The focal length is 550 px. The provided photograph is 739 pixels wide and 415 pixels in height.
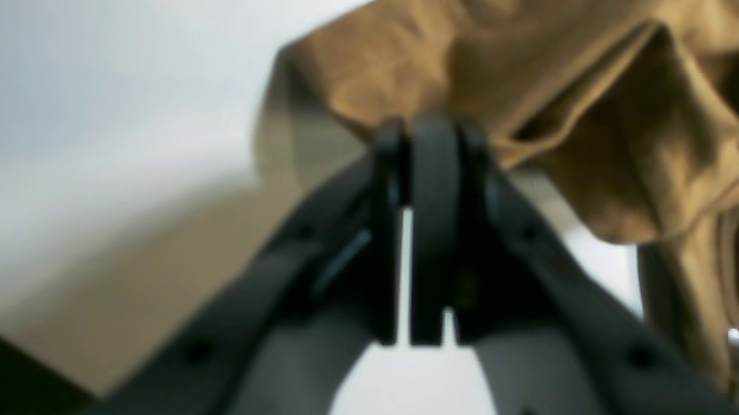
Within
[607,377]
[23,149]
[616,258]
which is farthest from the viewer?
[616,258]

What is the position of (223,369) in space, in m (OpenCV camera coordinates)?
(-0.016, 0.018, 0.063)

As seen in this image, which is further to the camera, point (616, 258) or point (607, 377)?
point (616, 258)

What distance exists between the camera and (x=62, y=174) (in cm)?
12.8

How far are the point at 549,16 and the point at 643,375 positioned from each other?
0.116m

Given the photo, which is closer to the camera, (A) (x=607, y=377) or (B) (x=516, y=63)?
(A) (x=607, y=377)

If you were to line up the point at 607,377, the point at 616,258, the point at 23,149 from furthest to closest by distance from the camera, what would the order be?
the point at 616,258 → the point at 23,149 → the point at 607,377

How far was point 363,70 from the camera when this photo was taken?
0.462 feet

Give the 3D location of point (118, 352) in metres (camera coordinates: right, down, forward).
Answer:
(-0.060, 0.035, 0.138)

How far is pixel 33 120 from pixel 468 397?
0.143 m

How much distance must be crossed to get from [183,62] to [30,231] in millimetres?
51

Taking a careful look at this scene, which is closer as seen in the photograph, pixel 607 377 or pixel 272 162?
pixel 607 377

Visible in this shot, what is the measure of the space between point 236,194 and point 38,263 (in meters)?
0.045

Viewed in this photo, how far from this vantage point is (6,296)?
0.128m

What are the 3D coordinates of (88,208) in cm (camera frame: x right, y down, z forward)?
(-6.4, 0.0, 13.1)

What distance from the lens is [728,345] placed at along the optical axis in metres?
0.197

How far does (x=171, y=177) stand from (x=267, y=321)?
7.8 cm

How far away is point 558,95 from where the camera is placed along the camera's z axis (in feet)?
0.473

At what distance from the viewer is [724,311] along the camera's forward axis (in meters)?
0.195

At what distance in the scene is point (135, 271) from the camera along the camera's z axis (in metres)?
0.136

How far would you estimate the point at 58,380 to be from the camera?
5.29 inches

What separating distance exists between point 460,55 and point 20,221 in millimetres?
113

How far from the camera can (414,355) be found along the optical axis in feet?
0.551
